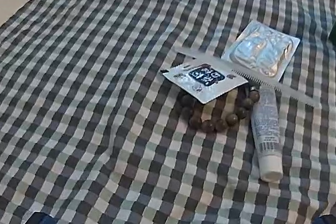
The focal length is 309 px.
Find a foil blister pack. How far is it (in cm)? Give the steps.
Position in the image: (262, 49)
Edges: (237, 39), (290, 61)
Span in the image = √((290 - 237)² + (61 - 39)²) = 57 px
Real span ≈ 6.9 cm
Distance = focal length · real span / span in the image = 309 · 6.9 / 57 = 37.4 cm
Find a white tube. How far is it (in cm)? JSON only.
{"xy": [267, 131], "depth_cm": 27.6}
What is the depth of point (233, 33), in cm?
36.0
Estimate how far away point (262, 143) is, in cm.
26.9
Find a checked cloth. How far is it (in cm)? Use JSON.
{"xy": [105, 165], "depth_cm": 25.2}
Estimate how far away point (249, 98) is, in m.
0.30
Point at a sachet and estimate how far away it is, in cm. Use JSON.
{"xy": [203, 81], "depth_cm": 29.2}
